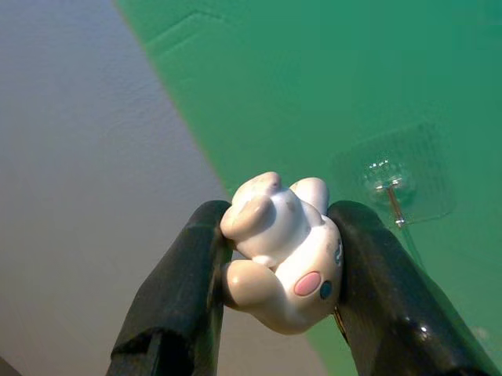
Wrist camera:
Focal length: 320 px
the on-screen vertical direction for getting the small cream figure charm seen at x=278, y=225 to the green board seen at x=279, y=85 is up
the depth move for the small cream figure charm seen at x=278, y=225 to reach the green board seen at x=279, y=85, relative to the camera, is farther
